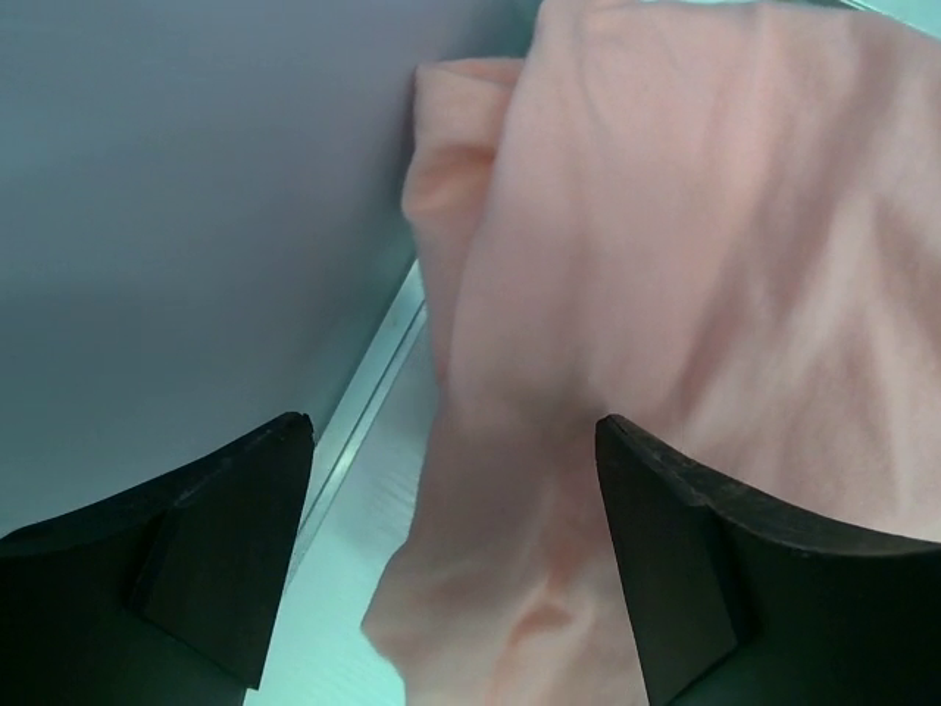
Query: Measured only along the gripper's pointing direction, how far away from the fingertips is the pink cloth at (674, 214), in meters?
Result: 0.043
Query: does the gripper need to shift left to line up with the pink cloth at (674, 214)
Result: Nope
